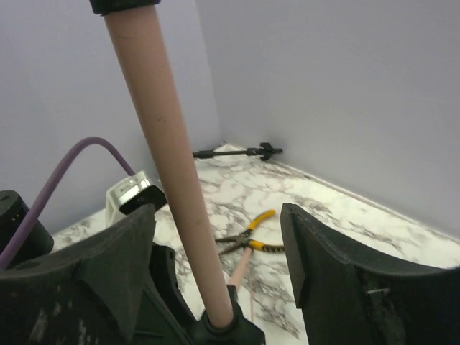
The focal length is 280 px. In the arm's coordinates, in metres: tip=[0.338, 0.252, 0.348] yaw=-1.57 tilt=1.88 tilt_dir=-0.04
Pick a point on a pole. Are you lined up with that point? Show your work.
Pole: pixel (169, 165)
Going straight down, the gripper lands at: (245, 326)
Gap right in the image ≈ -0.018 m
Gap up in the image ≈ -0.007 m (measured parallel to the ground, though from here the point appears above the landing spot)
Image right, in the arm's axes = (cos(yaw), sin(yaw)) = (cos(-1.57), sin(-1.57)) = (0.001, -1.000)
Image up, in the arm's axes = (-sin(yaw), cos(yaw)) = (1.000, 0.001)
Move = gap right × image right + gap up × image up = -0.018 × (0.001, -1.000) + (-0.007) × (1.000, 0.001) = (-0.007, 0.018) m
New position = tip + move = (0.338, 0.252) + (-0.007, 0.018) = (0.331, 0.270) m
Distance to move = √((-0.007)² + 0.018²) = 0.019 m
Lined up (within 0.02 m)? 0.019 < 0.02, so yes
